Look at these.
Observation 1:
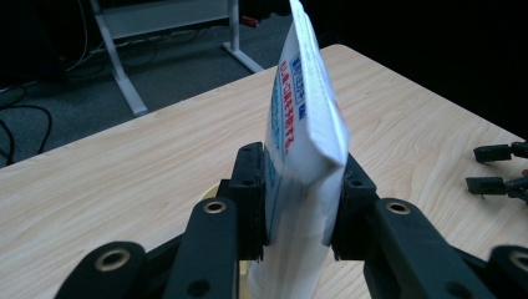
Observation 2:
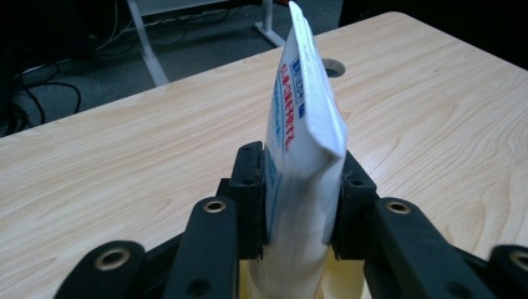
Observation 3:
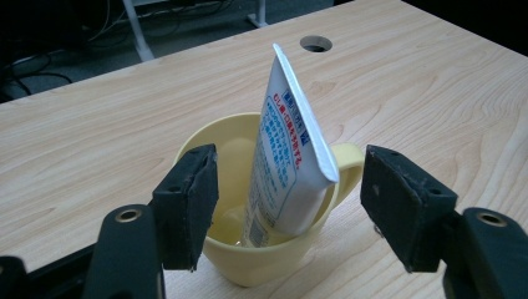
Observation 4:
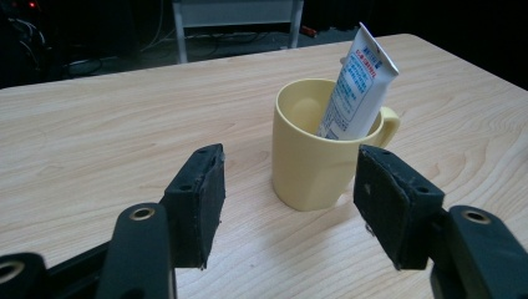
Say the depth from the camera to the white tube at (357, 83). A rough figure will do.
About 18cm from the camera.
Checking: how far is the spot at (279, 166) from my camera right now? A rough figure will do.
Roughly 24cm.
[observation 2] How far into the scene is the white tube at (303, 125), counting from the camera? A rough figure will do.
7cm or so.
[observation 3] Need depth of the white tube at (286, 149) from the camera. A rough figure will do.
10cm, roughly.
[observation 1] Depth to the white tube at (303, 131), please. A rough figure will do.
Somewhere near 7cm.
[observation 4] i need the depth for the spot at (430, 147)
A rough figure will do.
It's 35cm away.
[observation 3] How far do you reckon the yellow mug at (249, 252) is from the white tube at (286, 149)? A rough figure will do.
Roughly 5cm in a straight line.
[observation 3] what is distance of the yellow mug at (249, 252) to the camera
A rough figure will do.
12cm from the camera.
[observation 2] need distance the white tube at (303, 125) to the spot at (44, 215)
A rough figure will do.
That's roughly 28cm.
